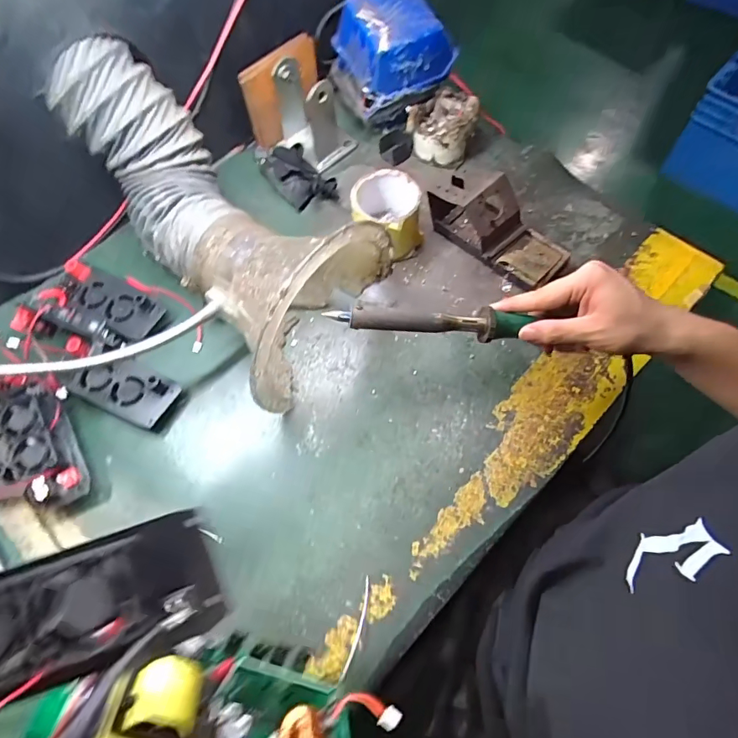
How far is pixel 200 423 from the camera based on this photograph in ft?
1.677

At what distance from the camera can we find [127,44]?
0.465 m

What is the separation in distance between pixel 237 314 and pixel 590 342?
33.5cm

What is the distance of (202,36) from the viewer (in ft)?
1.698

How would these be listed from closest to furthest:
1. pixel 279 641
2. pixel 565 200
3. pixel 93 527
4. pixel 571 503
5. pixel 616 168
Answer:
pixel 279 641 → pixel 93 527 → pixel 571 503 → pixel 565 200 → pixel 616 168

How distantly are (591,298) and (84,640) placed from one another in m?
0.396

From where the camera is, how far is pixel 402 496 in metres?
0.474

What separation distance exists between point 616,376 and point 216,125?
605mm

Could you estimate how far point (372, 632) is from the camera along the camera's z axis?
0.422 meters

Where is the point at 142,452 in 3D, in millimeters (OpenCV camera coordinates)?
(-239, 88, 492)

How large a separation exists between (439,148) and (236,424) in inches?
17.58

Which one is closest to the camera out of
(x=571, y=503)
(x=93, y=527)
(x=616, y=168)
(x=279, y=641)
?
(x=279, y=641)

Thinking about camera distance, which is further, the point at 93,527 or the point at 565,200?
the point at 565,200

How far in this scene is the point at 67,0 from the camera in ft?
1.376

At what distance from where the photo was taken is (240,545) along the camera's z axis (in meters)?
0.454

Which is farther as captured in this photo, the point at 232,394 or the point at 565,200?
the point at 565,200

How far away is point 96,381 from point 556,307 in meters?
0.474

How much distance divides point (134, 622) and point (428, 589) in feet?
0.987

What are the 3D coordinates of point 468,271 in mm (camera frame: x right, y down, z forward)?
(124, -122, 584)

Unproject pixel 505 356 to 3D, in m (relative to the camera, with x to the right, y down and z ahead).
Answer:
(0.155, -0.015, 0.531)

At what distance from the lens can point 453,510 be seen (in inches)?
18.38

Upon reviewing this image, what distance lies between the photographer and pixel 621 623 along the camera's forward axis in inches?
11.33

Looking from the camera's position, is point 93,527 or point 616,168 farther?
point 616,168
